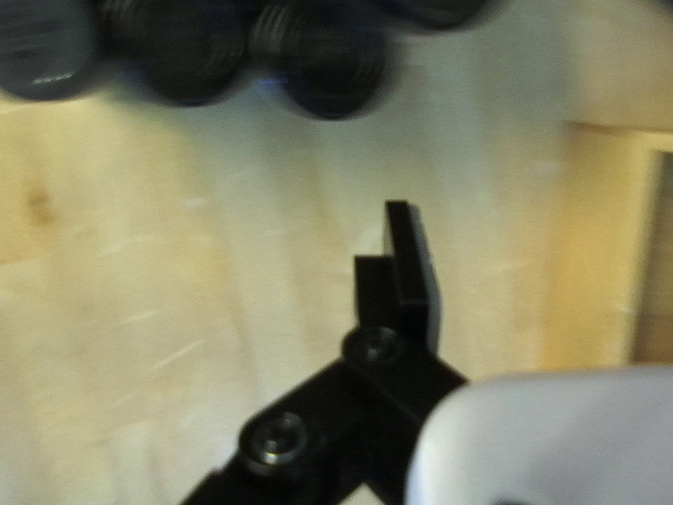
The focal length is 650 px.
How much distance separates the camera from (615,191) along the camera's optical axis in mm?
289

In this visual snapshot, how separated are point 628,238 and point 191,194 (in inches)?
7.91

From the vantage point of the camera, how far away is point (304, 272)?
0.333 m

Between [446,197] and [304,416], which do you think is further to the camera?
[446,197]

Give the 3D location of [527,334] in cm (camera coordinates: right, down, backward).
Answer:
(10.4, 4.5, -35.8)

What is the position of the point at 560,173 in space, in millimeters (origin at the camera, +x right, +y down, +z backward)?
(117, -41, -338)

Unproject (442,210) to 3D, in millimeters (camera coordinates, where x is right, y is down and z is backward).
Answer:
(54, -22, -334)

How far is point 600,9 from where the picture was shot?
0.320 meters

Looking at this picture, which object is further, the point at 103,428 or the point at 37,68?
the point at 103,428

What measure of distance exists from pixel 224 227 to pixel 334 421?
22.4 cm

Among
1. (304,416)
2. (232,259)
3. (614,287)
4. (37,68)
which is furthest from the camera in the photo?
(232,259)

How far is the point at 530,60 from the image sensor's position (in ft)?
1.054

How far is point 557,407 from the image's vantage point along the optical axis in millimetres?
89

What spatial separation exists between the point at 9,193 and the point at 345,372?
25.0cm

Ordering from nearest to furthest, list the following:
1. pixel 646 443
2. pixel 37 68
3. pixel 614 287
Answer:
pixel 646 443 < pixel 37 68 < pixel 614 287

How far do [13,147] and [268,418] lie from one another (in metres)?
0.248

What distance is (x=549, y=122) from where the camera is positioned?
1.085ft

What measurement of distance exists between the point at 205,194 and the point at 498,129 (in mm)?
150

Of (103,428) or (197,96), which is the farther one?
(103,428)

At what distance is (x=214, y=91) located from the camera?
203 millimetres

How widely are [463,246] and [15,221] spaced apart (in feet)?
0.726

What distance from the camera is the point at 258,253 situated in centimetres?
32.8

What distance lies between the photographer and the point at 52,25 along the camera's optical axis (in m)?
0.186
